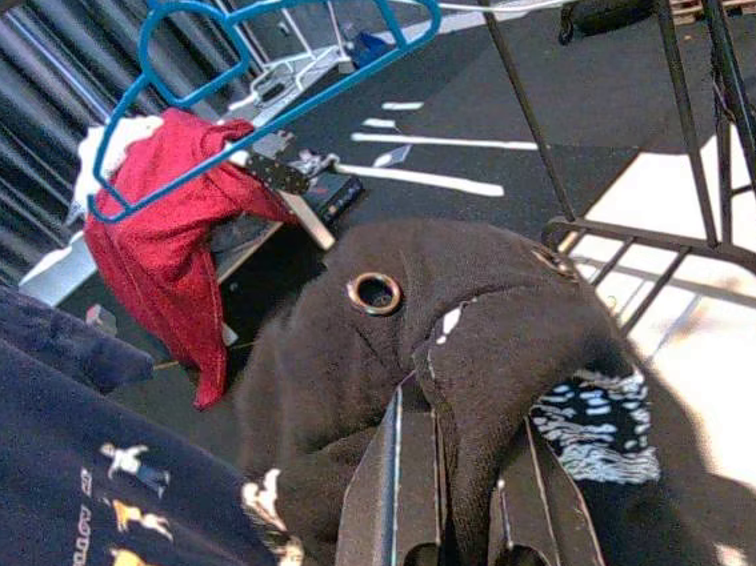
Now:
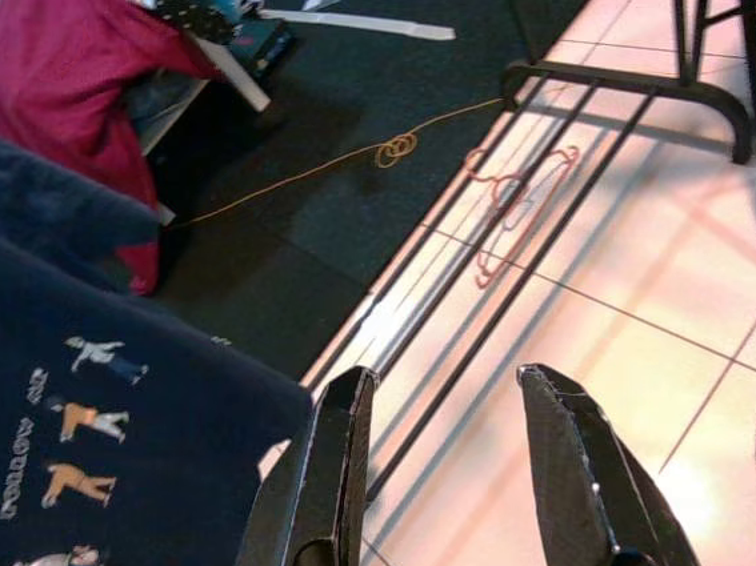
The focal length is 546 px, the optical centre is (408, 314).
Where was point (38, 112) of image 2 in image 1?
[136, 244]
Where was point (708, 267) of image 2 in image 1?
[749, 421]
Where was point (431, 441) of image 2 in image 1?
out of view
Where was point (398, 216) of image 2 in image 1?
hidden
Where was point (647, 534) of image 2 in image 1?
on the gripper
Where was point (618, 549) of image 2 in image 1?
on the gripper
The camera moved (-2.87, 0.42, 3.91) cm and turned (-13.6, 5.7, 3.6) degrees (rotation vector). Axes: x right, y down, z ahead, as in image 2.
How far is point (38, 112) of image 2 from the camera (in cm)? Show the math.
Match in image 1: (136, 244)
Lens distortion: small
With the camera's turn undone = (136, 244) rotated by (13.6, -5.7, -3.6) degrees = (36, 119)
Parallax in y = 119 - 112 = 7 px, too small to triangulate
Depth ≈ 114.4 cm
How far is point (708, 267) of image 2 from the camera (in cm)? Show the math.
Match in image 1: (749, 421)
Lens distortion: small
With the camera's turn undone = (749, 421) rotated by (13.6, -5.7, -3.6) degrees = (675, 269)
Parallax in x = 675 - 708 = -33 px
Pixels from centre = 675 - 408 = 267 px
Depth = (focal length · move right - pixels from centre · move ahead) / parallax = (546 · (-2.87) - 267 · 3.91) / (-33) = (-1567.02 - 1043.97) / (-33) = -2610.99 / (-33) = 79.1 cm
